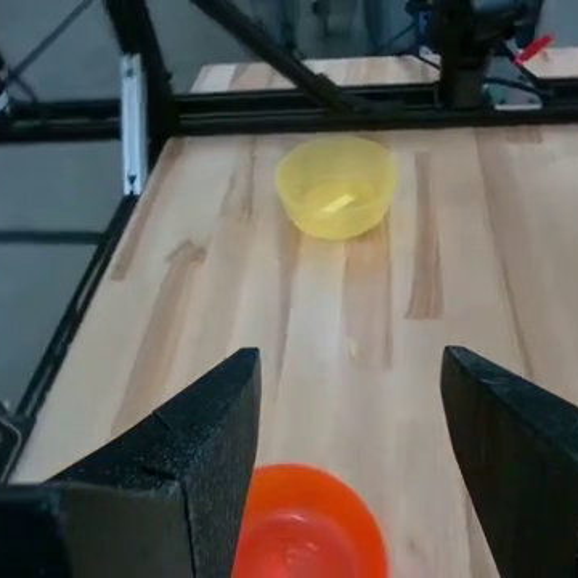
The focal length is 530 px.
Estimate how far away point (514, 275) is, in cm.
45.5
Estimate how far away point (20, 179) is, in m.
2.043
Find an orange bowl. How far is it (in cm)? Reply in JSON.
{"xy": [310, 535], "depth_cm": 32.7}
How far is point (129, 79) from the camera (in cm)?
57.6
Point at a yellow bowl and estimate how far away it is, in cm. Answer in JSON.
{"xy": [339, 170], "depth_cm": 54.0}
